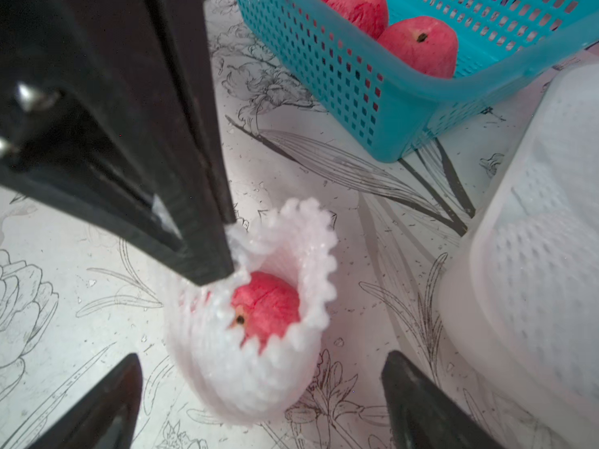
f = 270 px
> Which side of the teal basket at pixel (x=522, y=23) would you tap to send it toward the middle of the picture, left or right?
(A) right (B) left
A
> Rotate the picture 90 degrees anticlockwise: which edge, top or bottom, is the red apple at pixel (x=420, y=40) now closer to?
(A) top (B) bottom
A
